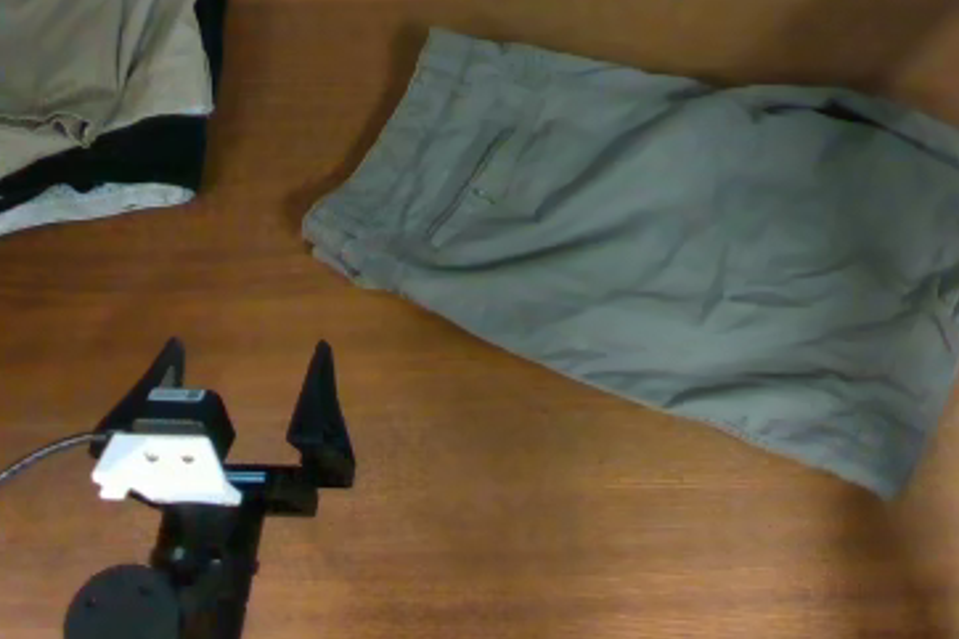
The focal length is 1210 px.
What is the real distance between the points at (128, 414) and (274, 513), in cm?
10.4
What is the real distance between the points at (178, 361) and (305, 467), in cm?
12.4
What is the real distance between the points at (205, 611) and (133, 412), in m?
0.14
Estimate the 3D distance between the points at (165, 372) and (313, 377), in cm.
10.3
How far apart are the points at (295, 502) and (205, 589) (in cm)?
6.7
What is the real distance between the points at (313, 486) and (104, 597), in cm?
15.9
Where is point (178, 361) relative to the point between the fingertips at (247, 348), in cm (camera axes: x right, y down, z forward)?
-4.6, 0.9, 0.8
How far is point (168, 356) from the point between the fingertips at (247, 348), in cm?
4.9
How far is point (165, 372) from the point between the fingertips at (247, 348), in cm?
5.1
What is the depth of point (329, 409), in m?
0.75
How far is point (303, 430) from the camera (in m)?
0.69
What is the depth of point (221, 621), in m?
0.67
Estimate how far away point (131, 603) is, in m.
0.60
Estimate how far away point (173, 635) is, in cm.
58.8
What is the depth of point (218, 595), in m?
0.67
